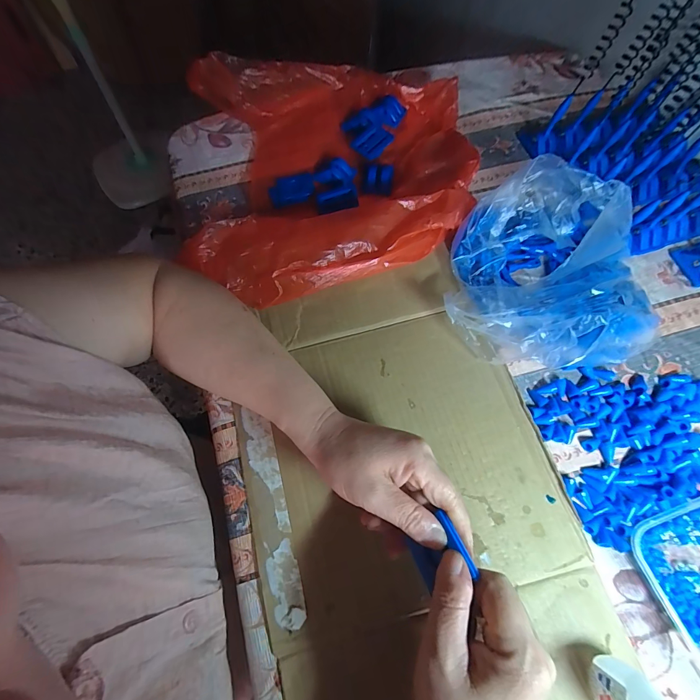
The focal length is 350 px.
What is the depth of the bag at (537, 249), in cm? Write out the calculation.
Endpoints: (551, 154), (551, 369)
Actual size ≈ 19.4 cm
Apparent size = 369 − 154 = 215 px
Depth = focal length × actual size / apparent size = 350 × 19.4 / 215 = 31.6 cm
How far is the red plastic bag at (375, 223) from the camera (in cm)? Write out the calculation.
Endpoints: (207, 223), (462, 221)
Actual size ≈ 29.2 cm
Apparent size = √((462 − 207)² + (223 − 221)²) = 255 px
Depth = focal length × actual size / apparent size = 350 × 29.2 / 255 = 40.1 cm
